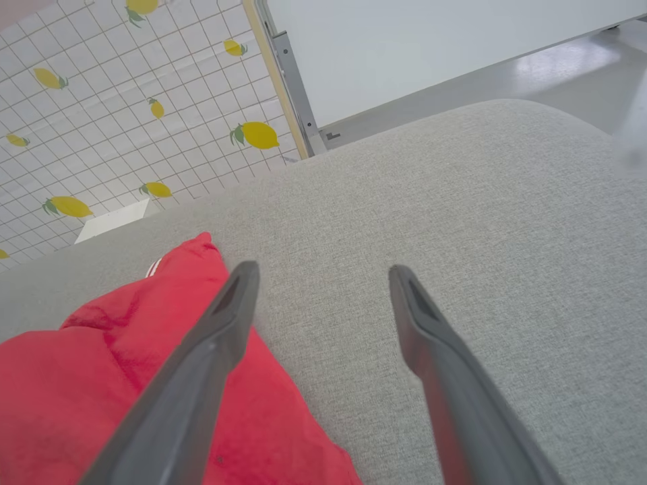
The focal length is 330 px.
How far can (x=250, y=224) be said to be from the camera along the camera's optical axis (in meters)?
0.353

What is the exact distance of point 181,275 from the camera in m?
0.290

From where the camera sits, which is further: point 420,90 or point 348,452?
point 420,90

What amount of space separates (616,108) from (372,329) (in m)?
1.090

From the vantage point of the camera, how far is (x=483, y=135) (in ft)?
1.201

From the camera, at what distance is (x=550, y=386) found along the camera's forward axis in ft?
0.618

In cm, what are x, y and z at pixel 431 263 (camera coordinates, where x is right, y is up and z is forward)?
(8.3, -1.6, 25.9)

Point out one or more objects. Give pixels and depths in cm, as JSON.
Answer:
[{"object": "garment", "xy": [82, 377], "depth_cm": 20.8}, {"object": "wheeled stand", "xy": [418, 54], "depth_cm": 100.1}]

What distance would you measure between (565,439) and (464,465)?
0.531 feet

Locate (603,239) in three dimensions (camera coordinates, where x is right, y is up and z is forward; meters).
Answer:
(0.203, 0.002, 0.243)

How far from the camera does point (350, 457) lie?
0.186 meters

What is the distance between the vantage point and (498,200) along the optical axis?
0.951 ft

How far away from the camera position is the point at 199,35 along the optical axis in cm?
71.1

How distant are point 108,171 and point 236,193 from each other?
2.218 feet

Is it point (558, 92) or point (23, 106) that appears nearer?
point (23, 106)

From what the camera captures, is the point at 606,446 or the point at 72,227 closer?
the point at 606,446

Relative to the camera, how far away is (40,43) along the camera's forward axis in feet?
2.158

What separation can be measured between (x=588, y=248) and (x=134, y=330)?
34.9 centimetres
